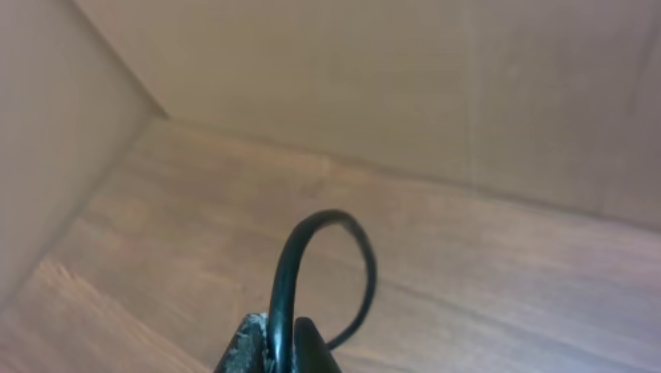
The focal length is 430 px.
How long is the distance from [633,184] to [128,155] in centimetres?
89.3

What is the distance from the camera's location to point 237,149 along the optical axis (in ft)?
2.693

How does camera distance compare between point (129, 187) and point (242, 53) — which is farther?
point (129, 187)

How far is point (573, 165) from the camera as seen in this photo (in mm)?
498

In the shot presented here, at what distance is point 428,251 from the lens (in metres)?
0.589

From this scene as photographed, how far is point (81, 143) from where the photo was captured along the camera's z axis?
85.6 cm

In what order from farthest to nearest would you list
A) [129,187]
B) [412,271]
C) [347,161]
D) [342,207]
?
1. [129,187]
2. [347,161]
3. [342,207]
4. [412,271]

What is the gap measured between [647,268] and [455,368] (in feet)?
0.766

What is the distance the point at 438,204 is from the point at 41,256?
0.780 meters

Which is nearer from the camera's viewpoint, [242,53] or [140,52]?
[242,53]

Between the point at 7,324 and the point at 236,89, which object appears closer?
the point at 236,89

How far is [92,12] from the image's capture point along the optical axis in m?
0.713

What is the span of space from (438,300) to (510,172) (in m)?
0.181

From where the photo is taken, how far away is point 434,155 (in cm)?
60.1

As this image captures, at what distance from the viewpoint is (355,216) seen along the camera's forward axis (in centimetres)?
65.4

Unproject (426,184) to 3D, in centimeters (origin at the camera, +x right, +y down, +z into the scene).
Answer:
(13.8, -0.3, 64.7)

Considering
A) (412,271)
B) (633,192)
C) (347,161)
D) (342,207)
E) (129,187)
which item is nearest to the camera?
(633,192)

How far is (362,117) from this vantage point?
1.990 feet

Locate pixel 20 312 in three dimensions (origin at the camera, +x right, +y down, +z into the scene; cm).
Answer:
(-58.6, 23.9, 76.2)

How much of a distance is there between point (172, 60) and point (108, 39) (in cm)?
16.4

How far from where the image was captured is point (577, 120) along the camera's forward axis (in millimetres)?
444

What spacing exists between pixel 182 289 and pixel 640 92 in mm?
627

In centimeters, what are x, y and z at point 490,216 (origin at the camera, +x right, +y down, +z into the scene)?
(20.8, 3.9, 58.9)
